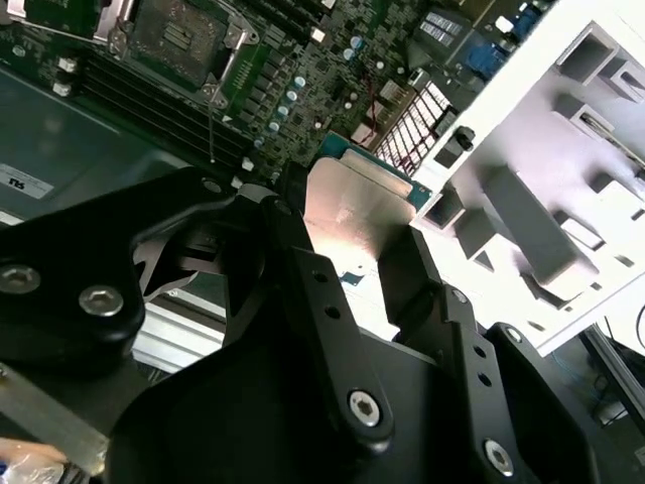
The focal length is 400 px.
Camera-to-cpu at pixel column 353, row 216 range? Report lengths in inches. Roughly is fine.
Answer: Around 6 inches
What is the depth value of the spot at column 465, row 111? Report lengths in inches. Roughly is fine.
Answer: Around 7 inches
Find the depth of the spot at column 335, row 129. Report lengths in inches. Roughly is fine.
Answer: Around 13 inches
Checking: how far is the cpu at pixel column 353, row 216 from the spot at column 620, row 420? Report lengths in inches. Roughly is fine.
Answer: Around 101 inches
I want to know how far the spot at column 409, row 346 is from the camera. Report lengths in inches. Roughly is fine.
Answer: Around 4 inches
Quick one: the spot at column 230, row 289 or the spot at column 67, row 36, which is farther out from the camera?
Answer: The spot at column 67, row 36
Which one is closer to the lens, the spot at column 140, row 109 or the spot at column 620, row 420, in this image?
Answer: The spot at column 140, row 109
